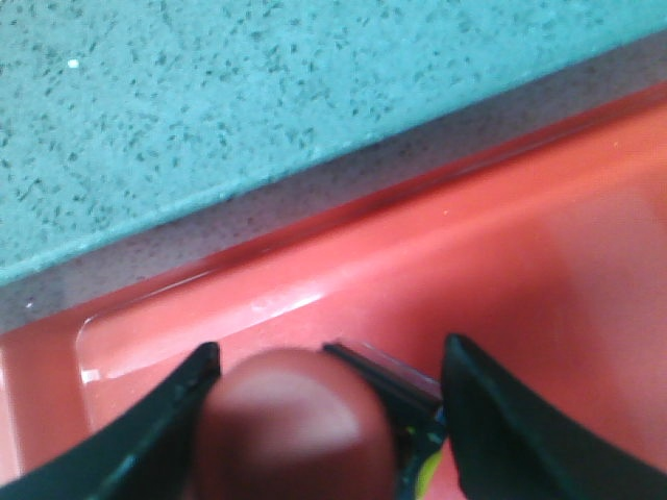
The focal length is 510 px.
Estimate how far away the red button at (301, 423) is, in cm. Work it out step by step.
Actual span ≈ 3.5 cm
Edges: (199, 423), (389, 423)
Span in the image = 389 - 199 = 190 px
Distance from the camera = focal length · actual span / span in the image = 510 · 3.5 / 190 = 9.4 cm
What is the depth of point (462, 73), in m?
0.124
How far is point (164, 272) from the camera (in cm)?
16.5
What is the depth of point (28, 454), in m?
0.189
